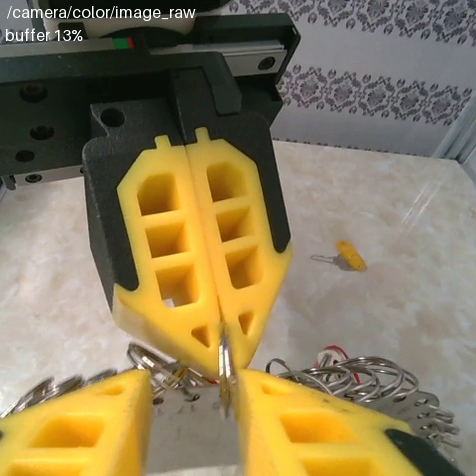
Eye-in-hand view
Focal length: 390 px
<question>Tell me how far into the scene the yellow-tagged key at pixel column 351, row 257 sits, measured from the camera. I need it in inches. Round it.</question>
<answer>Approx. 19 inches</answer>
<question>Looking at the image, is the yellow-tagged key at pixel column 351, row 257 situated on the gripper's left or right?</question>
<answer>Right</answer>
